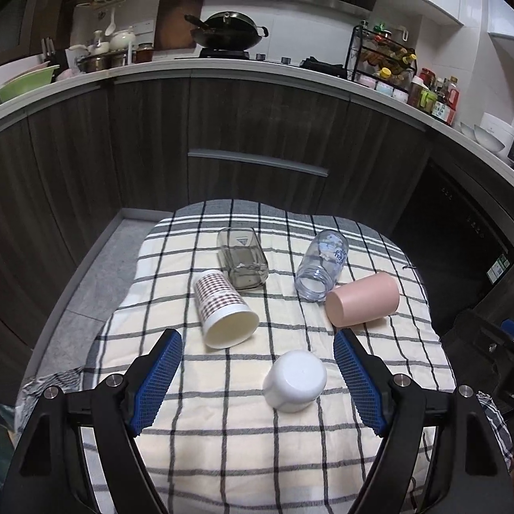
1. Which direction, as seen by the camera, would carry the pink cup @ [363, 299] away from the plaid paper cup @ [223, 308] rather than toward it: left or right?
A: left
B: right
B
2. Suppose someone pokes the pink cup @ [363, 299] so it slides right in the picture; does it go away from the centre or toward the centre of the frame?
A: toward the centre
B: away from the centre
B
